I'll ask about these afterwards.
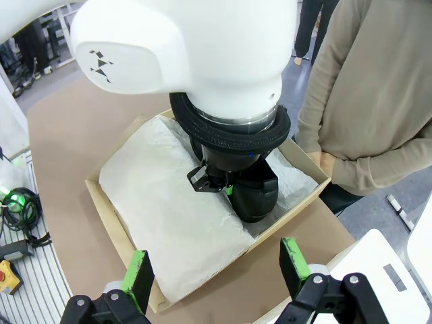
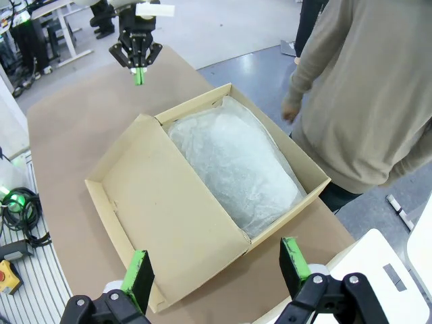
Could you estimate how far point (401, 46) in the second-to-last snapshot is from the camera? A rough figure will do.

approximately 11 inches

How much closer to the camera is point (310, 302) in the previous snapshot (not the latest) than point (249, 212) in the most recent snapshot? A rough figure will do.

14 inches

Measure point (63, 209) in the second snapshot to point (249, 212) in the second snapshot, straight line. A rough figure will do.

approximately 18 inches

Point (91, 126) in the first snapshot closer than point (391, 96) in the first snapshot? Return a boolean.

false

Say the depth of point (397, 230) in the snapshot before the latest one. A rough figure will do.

approximately 45 inches

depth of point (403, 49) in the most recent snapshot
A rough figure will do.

approximately 10 inches

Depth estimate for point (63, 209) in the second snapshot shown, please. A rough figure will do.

approximately 21 inches

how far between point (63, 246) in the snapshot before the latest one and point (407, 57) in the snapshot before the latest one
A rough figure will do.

approximately 32 inches

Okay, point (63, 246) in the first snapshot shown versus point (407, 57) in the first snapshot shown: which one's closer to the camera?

point (407, 57) in the first snapshot shown

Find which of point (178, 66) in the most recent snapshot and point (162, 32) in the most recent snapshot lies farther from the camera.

point (162, 32) in the most recent snapshot

